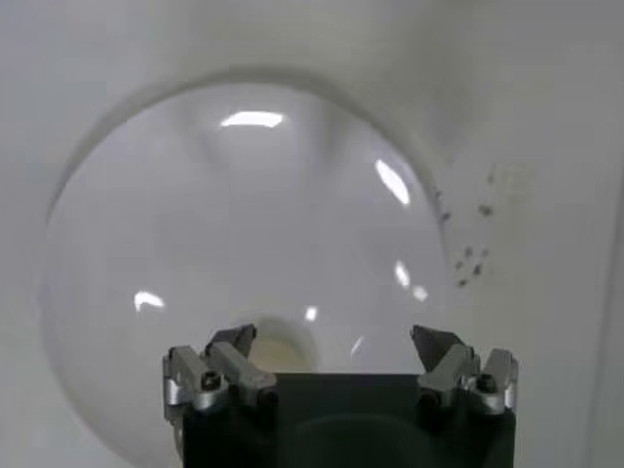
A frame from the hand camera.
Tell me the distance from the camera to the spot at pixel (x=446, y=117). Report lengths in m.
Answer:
approx. 0.37 m
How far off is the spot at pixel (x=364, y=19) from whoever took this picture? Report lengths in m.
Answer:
approx. 0.35 m
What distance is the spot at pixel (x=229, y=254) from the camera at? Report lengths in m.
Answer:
approx. 0.34 m
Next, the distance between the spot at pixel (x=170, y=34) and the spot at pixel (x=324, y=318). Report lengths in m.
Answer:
approx. 0.26 m
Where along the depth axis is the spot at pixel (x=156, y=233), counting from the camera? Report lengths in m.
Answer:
approx. 0.32 m
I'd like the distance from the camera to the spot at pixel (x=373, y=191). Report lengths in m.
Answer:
approx. 0.35 m
